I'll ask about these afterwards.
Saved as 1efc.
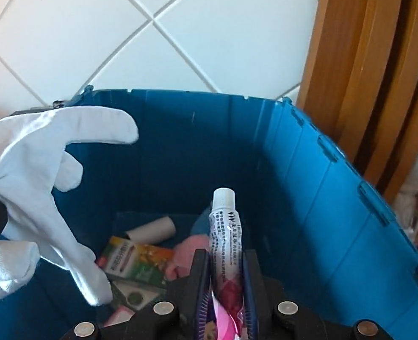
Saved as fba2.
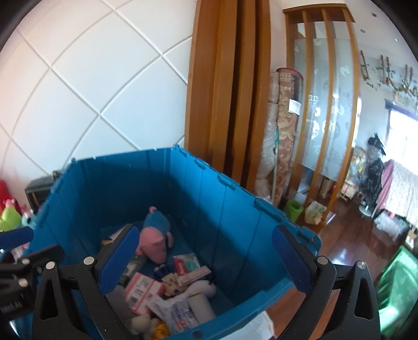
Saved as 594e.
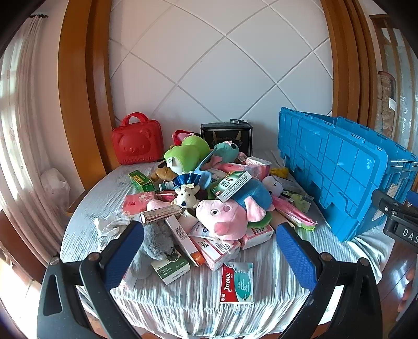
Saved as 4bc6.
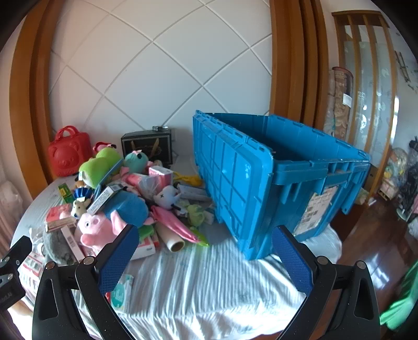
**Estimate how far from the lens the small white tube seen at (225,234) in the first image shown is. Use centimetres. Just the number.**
12.2

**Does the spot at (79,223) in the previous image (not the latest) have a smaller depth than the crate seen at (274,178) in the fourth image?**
No.

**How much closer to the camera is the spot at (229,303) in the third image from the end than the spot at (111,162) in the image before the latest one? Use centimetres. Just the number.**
59.9

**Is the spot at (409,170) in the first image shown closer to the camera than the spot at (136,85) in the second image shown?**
No.

